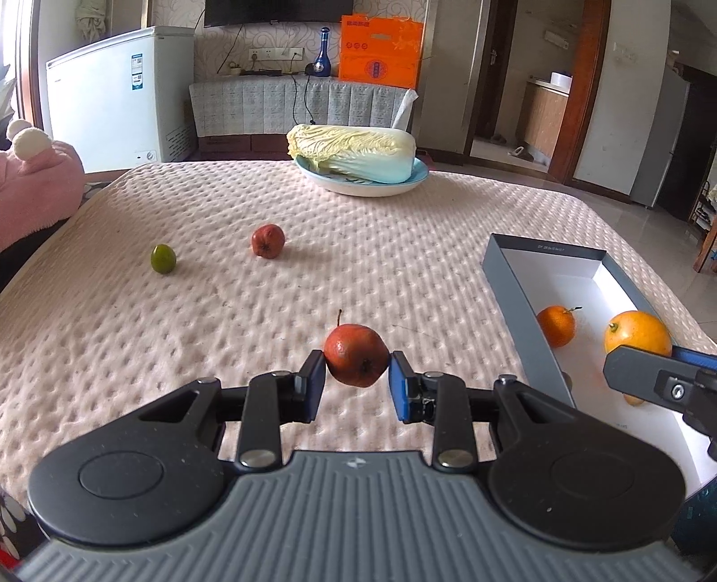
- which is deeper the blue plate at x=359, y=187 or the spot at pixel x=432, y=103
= spot at pixel x=432, y=103
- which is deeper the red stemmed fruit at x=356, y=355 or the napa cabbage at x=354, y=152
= napa cabbage
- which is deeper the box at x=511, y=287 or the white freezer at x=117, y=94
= white freezer
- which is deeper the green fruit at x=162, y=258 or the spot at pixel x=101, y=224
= spot at pixel x=101, y=224
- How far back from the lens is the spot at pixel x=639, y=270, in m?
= 0.393
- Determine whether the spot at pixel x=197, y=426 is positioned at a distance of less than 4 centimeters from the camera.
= nope
